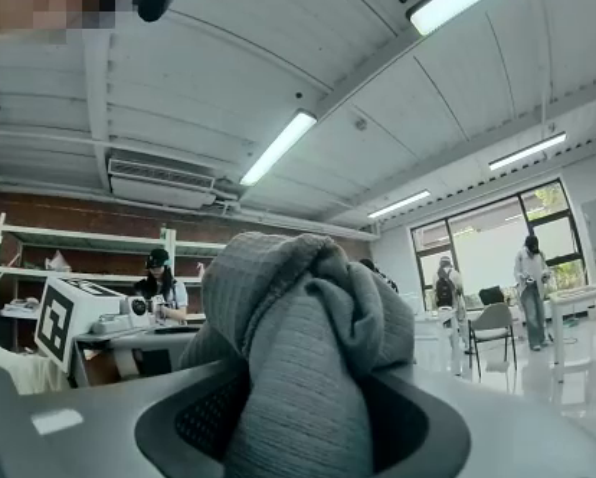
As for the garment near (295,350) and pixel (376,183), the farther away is pixel (376,183).
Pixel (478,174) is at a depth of 3.33 m.
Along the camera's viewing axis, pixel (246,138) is 2.38 m out.
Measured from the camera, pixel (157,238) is 2.85 m away.
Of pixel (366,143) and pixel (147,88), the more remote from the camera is pixel (366,143).
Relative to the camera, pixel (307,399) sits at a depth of 0.06 m.
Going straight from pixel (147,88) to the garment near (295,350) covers 2.40 m.
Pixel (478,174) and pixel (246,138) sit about 4.09 m from each other.
